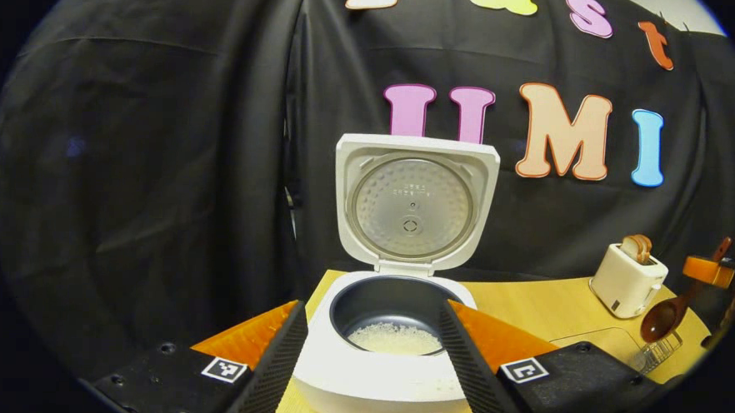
From where the picture was taken, the spot at column 452, row 51 is about 59.1cm away.
Between the spot at column 454, row 292 and the spot at column 321, row 284, the one that comes first in depth is the spot at column 454, row 292.
Seen from the camera, the spot at column 432, row 309 lies at a depth of 41.6cm.
Seen from the camera, the spot at column 433, row 1 lies at a depth of 54.7cm.
Looking through the camera, the spot at column 287, row 53 is about 60.8cm away.
The distance from the camera to the spot at column 218, row 278 is 54.4cm.
A straight line from the spot at column 452, row 51 to the spot at column 432, row 309 would be 71.9cm long.
In the real scene, the spot at column 321, row 284 and the spot at column 433, row 1 are separated by 96.6cm, point to point.
